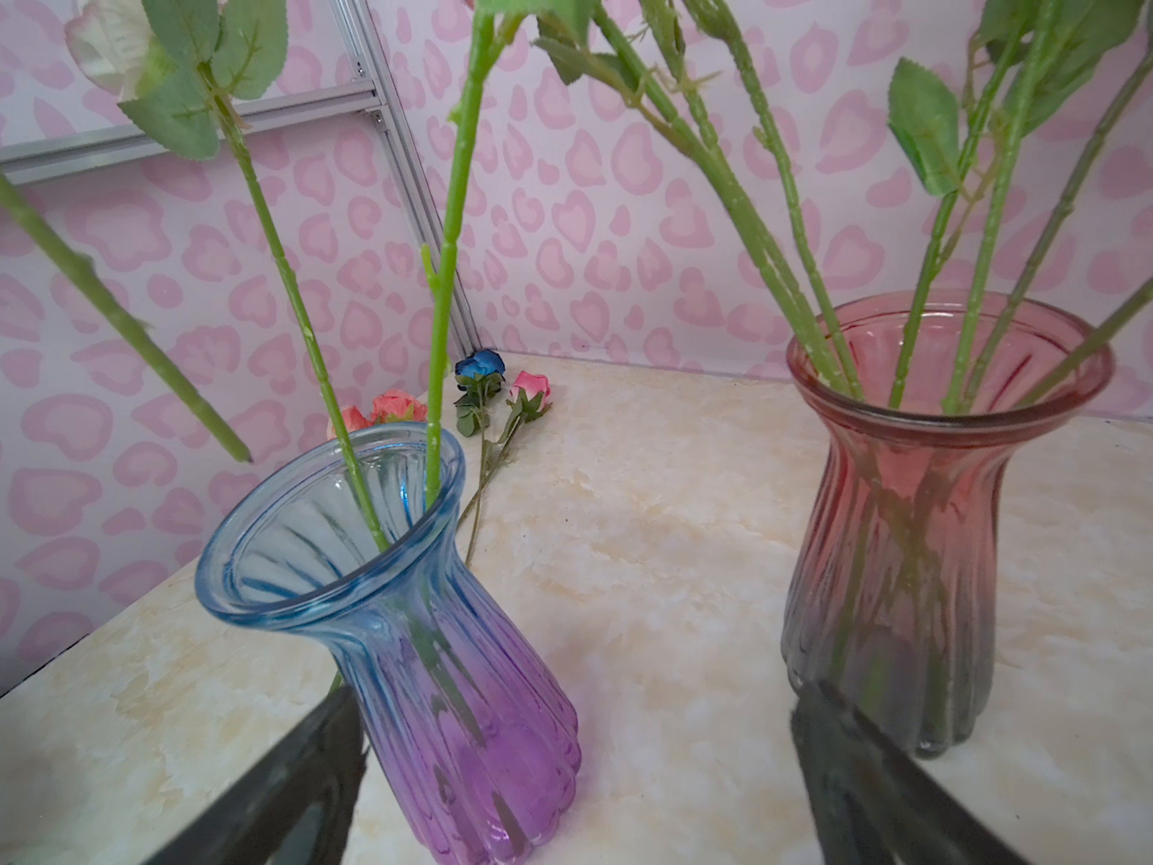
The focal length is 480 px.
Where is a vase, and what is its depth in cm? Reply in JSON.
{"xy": [468, 710], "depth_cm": 21.5}
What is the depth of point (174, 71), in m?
0.214
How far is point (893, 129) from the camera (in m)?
0.209
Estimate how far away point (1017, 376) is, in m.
0.188
